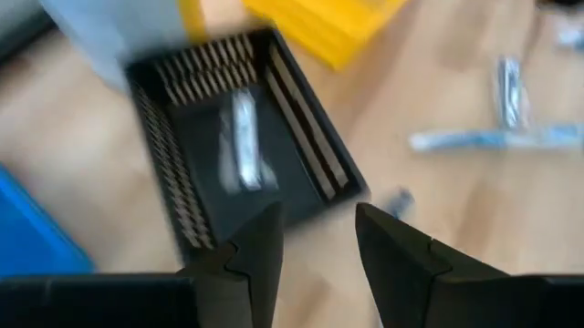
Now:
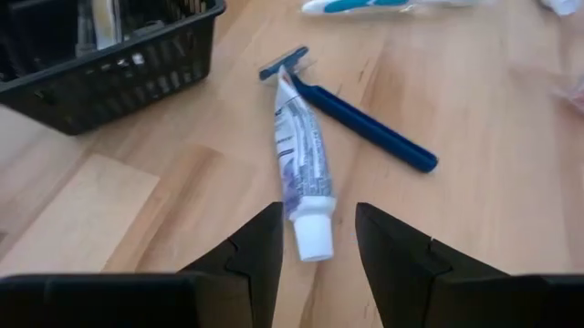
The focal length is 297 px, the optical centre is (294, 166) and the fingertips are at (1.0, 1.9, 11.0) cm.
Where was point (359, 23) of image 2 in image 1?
[458, 157]
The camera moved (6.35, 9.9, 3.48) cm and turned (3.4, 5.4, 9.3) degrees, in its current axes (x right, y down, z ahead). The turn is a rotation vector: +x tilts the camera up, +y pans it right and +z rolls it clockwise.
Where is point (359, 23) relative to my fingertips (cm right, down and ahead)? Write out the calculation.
In image 1: (458, 157)
Lens distortion: small
Corrected for the turn = (458, 157) rotated by (-3.4, -5.4, -9.3) degrees = (421, 152)
Parallax in y = 152 − 23 = 129 px
Pixels from centre = 152 − 166 = -14 px
Depth = (focal length × move down − pixels from centre × move ahead) ÷ parallax = (297 × 9.9 − (-14) × 3.48) ÷ 129 = (2940.3 − (-48.72)) ÷ 129 = 2989.02 ÷ 129 = 23.2 cm
Right of the camera = (x − centre x) × depth ÷ focal length = (359 − 294) × 23.2 ÷ 297 = 5.1 cm
Down from the camera = (y − centre y) × depth ÷ focal length = (23 − 166) × 23.2 ÷ 297 = -11.2 cm
Offset = (right, down, depth) − fingertips = (5.1, -11.2, 23.2) − (1.0, 1.9, 11.0) = (4.1, -13.1, 12.2) cm
If I closed now, would that point be between the fingertips? no
